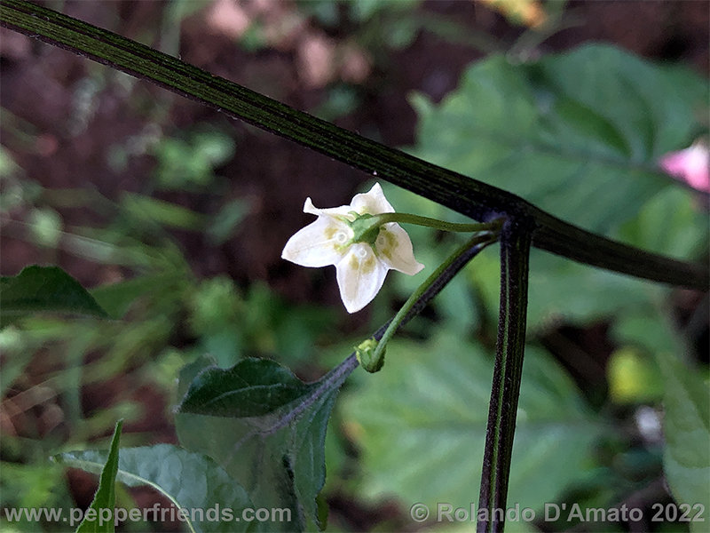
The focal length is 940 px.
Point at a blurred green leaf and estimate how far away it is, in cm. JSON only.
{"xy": [453, 421], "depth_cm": 27.3}
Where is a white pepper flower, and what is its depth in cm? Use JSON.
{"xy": [352, 249], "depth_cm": 12.0}
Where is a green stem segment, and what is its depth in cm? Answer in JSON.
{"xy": [378, 347], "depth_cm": 11.1}
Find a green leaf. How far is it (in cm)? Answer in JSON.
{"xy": [564, 131], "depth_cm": 22.2}
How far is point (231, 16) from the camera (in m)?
0.348
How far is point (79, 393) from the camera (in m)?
0.355
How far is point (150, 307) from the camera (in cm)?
33.0
